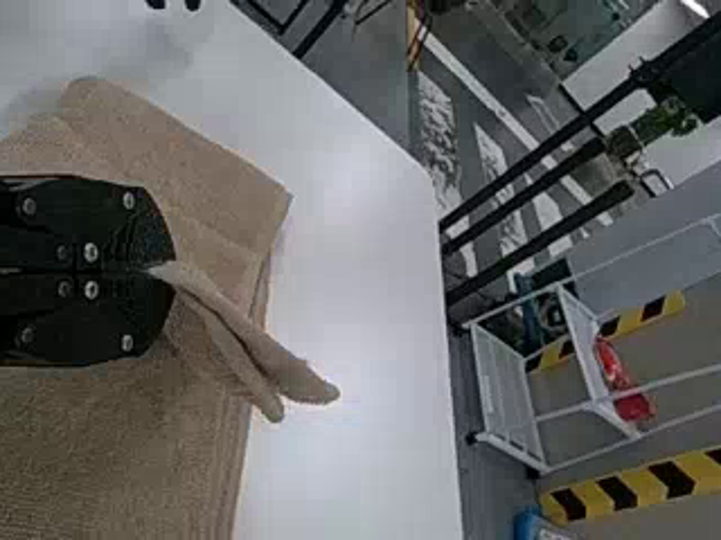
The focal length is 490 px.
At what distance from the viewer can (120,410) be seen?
232mm

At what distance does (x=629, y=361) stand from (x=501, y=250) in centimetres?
124.6

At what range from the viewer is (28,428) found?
0.667 ft

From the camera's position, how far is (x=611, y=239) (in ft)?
8.020

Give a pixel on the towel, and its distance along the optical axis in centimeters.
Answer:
(113, 448), 22.2 centimeters

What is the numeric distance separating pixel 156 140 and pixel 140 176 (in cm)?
3.3

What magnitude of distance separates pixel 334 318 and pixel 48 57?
29.5cm

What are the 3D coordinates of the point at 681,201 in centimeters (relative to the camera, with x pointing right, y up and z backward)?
(145.9, 31.4, -227.2)

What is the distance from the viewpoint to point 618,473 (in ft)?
5.940

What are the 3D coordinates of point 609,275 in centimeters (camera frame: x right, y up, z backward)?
(114.6, -2.5, -229.8)

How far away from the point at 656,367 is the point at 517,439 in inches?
24.01

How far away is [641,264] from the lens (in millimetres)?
2210

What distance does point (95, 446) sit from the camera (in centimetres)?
21.8

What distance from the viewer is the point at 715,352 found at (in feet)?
5.966

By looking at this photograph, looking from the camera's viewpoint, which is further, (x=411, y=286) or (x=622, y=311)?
(x=622, y=311)

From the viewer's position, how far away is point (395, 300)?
498mm

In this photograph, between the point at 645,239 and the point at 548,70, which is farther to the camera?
the point at 548,70

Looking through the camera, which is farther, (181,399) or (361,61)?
(361,61)
